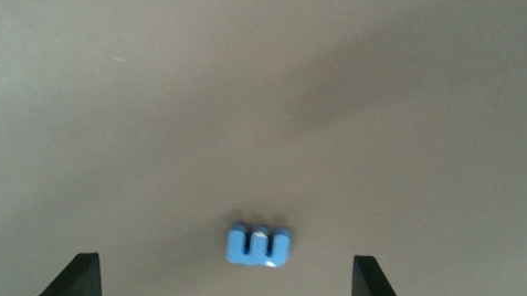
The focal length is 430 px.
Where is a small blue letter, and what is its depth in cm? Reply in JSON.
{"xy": [259, 245], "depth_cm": 25.9}
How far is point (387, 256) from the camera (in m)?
0.269
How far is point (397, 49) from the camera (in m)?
0.228
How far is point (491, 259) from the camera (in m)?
0.268
